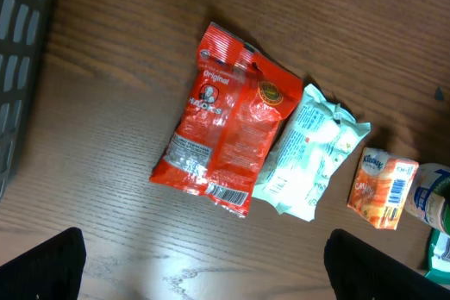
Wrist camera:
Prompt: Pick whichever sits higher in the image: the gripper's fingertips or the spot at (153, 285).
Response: the gripper's fingertips

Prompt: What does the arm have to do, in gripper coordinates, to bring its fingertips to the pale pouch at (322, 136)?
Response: right 122 mm, down 45 mm, forward 188 mm

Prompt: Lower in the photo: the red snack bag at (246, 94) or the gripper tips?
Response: the gripper tips

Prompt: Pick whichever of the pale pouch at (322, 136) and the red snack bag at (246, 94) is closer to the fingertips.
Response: the red snack bag

